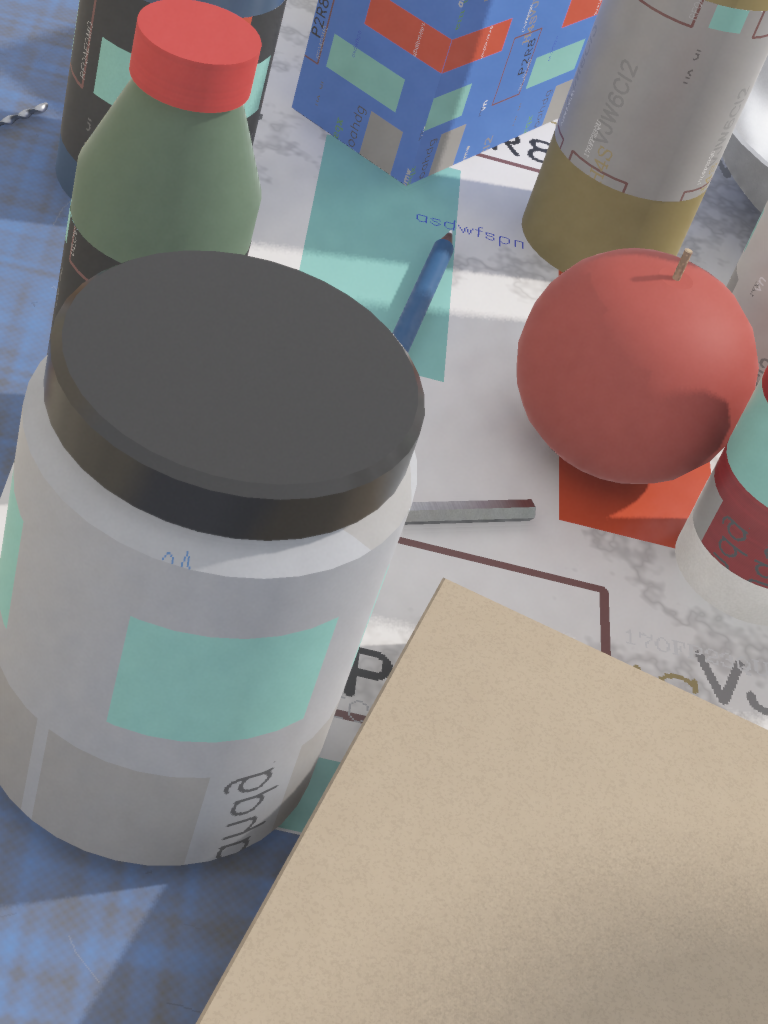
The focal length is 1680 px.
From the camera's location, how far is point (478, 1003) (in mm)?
356

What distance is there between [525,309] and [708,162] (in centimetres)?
8.3

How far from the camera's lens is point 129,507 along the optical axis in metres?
0.32

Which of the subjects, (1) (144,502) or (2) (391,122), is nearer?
(1) (144,502)

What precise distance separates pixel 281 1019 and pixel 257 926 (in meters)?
0.02

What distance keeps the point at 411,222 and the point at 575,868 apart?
0.992 ft

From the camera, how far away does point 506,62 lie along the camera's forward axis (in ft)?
2.10

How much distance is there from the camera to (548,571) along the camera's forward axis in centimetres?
50.2

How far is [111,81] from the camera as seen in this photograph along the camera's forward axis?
21.28 inches

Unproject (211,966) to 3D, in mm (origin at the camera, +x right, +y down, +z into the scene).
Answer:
(-39, 102, 379)

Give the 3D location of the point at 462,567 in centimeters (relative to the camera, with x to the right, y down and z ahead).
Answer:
(2.3, 1.6, 49.4)

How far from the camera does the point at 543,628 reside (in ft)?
1.46

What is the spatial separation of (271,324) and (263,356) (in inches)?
0.44

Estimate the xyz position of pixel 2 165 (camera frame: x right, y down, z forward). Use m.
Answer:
(-0.132, -0.120, 0.583)

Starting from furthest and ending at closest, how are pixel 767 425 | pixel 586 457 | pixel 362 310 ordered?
pixel 586 457
pixel 767 425
pixel 362 310

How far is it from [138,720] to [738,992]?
0.15 meters

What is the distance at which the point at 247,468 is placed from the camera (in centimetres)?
31.5

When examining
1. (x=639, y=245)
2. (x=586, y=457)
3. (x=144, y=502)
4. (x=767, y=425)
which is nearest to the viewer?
(x=144, y=502)

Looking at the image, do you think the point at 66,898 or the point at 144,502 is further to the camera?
the point at 66,898

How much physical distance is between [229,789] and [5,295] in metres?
0.22

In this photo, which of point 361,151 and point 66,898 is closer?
point 66,898

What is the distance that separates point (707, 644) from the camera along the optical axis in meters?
0.50

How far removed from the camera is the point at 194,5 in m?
0.41
